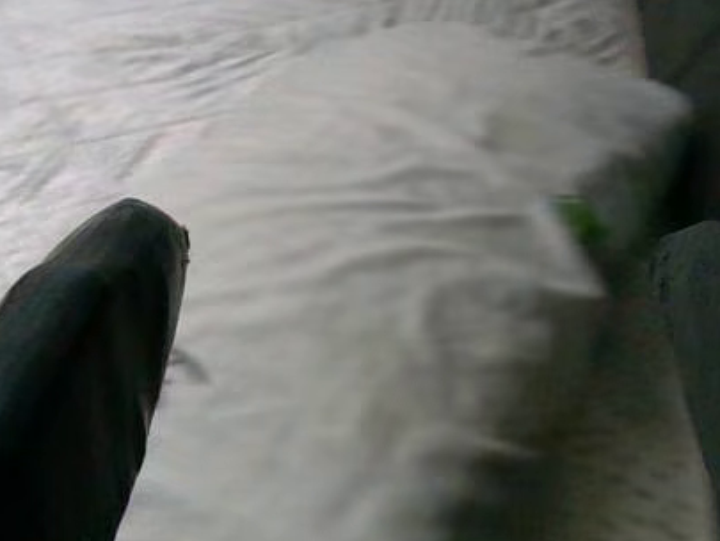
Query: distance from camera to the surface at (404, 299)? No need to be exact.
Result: The surface at (404, 299) lies at roughly 15 in from the camera.
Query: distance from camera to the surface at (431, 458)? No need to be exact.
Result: The surface at (431, 458) lies at roughly 13 in from the camera.
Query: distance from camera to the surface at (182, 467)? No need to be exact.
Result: The surface at (182, 467) lies at roughly 13 in from the camera.
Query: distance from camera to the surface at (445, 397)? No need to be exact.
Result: The surface at (445, 397) lies at roughly 14 in from the camera.
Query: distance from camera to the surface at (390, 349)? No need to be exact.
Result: The surface at (390, 349) lies at roughly 14 in from the camera.
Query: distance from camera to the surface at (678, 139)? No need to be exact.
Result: The surface at (678, 139) lies at roughly 23 in from the camera.
